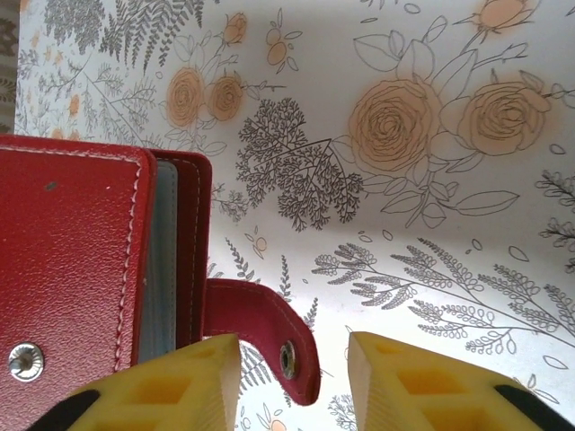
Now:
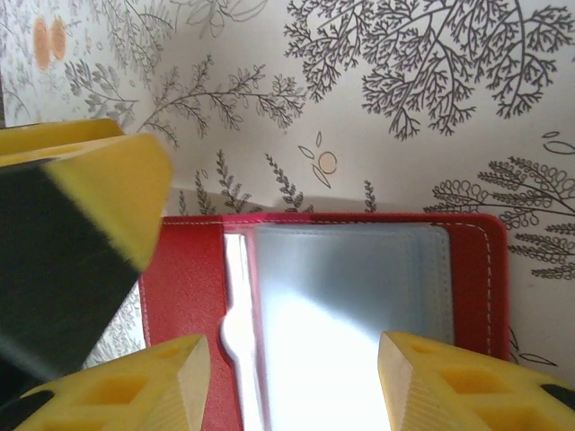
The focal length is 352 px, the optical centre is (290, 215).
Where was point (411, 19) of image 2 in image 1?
[299, 169]
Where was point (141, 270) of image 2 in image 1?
moved
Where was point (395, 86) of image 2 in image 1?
[294, 203]
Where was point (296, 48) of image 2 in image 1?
[242, 176]
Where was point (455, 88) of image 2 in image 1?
[321, 206]
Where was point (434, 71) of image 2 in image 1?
[311, 197]
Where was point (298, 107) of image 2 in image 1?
[244, 210]
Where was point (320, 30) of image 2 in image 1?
[255, 168]
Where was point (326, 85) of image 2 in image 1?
[259, 199]
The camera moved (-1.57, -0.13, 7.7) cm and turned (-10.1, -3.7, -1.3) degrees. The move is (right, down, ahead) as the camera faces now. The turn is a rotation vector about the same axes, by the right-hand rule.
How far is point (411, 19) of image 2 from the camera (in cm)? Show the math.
Same point in image 1: (299, 169)
Lens distortion: small
With the camera's turn undone = (299, 169) rotated by (10.1, 3.7, 1.3) degrees = (325, 104)
Parallax in x = 325 − 411 = -86 px
Pixels from centre = 325 − 290 = 35 px
Depth = (focal length × move right − pixels from centre × move ahead) / parallax = (352 × (-1.57) − 35 × 7.7) / (-86) = (-552.64 − 269.5) / (-86) = -822.14 / (-86) = 9.6 cm
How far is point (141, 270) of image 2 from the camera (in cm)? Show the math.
Same point in image 1: it moved, so can't triangulate
Depth by eye ≈ 9.4 cm
